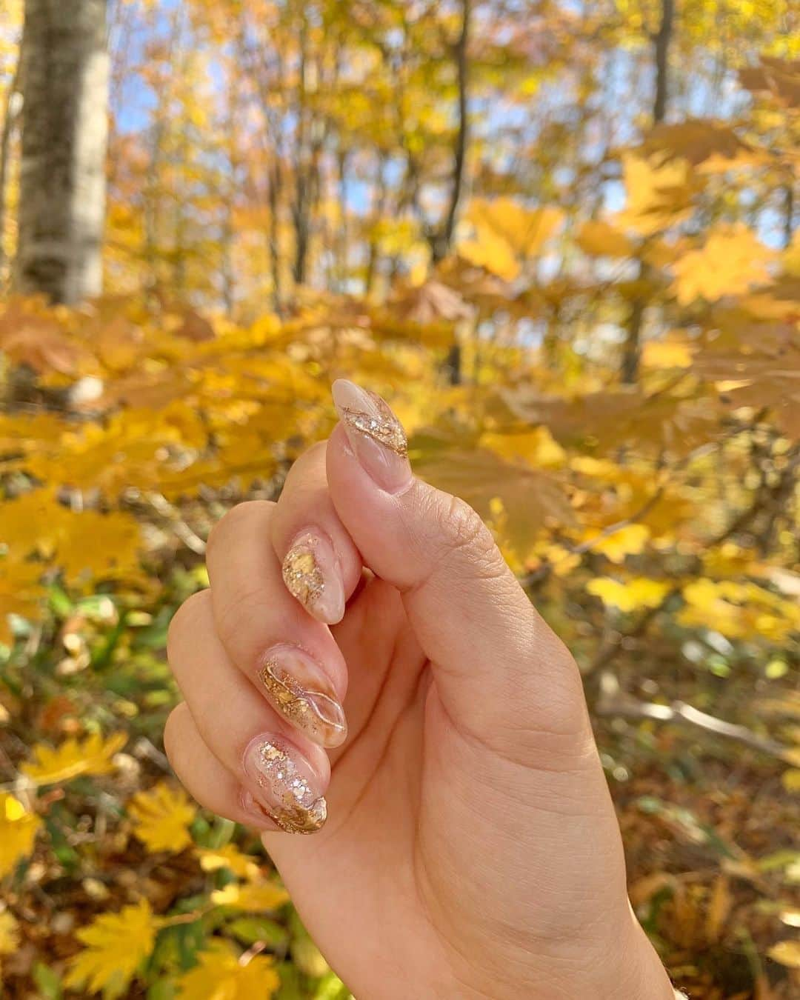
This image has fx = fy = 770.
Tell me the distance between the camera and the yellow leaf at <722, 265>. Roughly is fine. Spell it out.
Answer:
sixty centimetres
